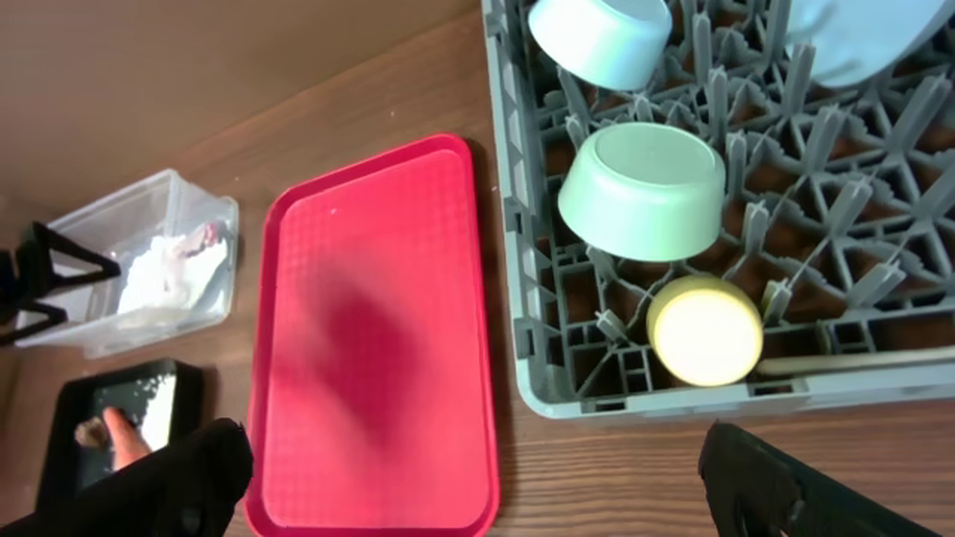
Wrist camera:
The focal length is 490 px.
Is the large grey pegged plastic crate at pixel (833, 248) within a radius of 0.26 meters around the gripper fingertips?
No.
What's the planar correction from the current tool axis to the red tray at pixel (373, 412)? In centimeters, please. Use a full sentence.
The sideways and vertical offset from the gripper's axis to the red tray at pixel (373, 412) is 10 centimeters left and 26 centimeters down.
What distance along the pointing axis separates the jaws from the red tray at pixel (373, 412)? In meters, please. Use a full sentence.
Ignoring sideways offset, the red tray at pixel (373, 412) is ahead of the fingertips along the gripper's axis by 0.31 meters.
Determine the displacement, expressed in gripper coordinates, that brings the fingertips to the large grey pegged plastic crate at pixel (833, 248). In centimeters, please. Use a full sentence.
In the end effector's own frame, reaching the large grey pegged plastic crate at pixel (833, 248) takes a move of 26 centimeters right, 6 centimeters down and 25 centimeters forward.
